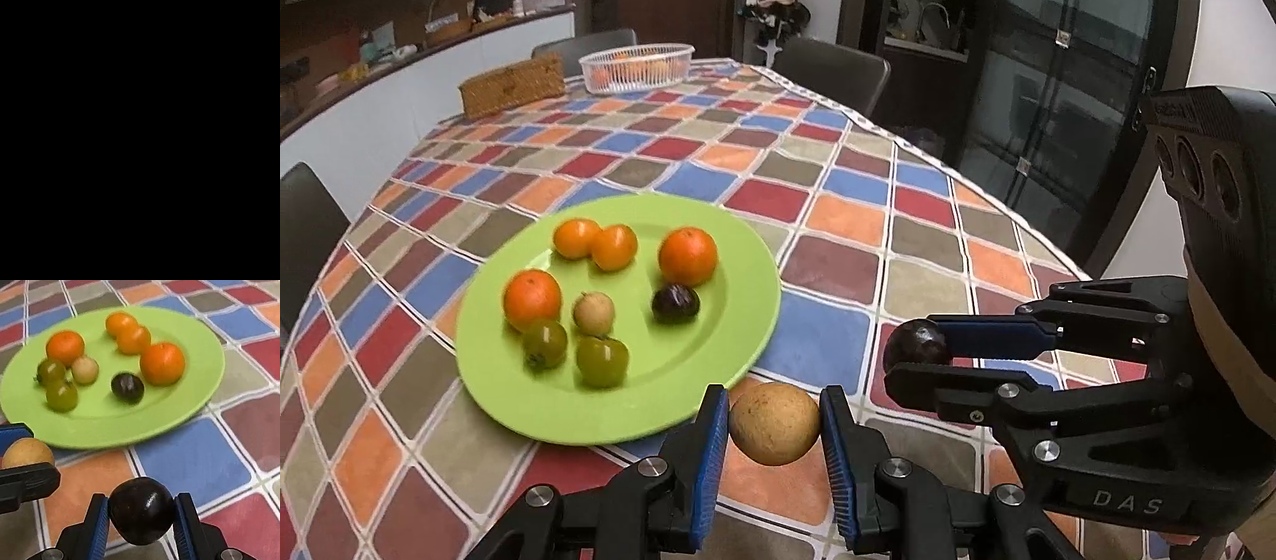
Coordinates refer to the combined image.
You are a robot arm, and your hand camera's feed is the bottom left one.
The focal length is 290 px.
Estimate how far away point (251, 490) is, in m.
0.181
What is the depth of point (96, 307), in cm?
40.0
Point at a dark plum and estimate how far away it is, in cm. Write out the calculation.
Location: (141, 512)
Edges: (116, 528), (168, 491)
Apparent span = √((168 - 116)² + (528 - 491)²) = 64 px
Physical span ≈ 2.7 cm
Distance from the camera = focal length · physical span / apparent span = 290 · 2.7 / 64 = 12.2 cm
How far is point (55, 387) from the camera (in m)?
0.232
